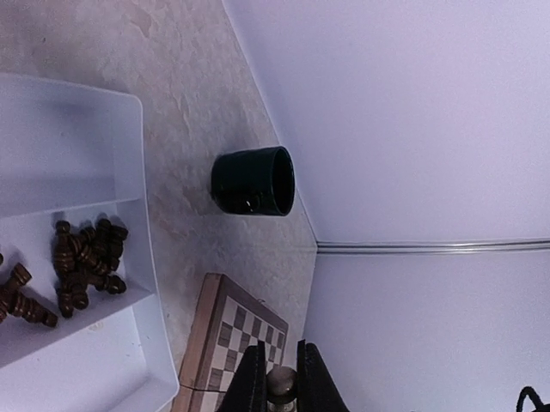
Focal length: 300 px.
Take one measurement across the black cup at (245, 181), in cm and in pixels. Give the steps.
Physical size ≈ 11.8 cm
Edge pixels: (210, 181), (295, 181)
Size in the image = 295 - 210 = 85 px
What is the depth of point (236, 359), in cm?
37.4
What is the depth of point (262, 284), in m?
0.53
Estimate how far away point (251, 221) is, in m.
0.49
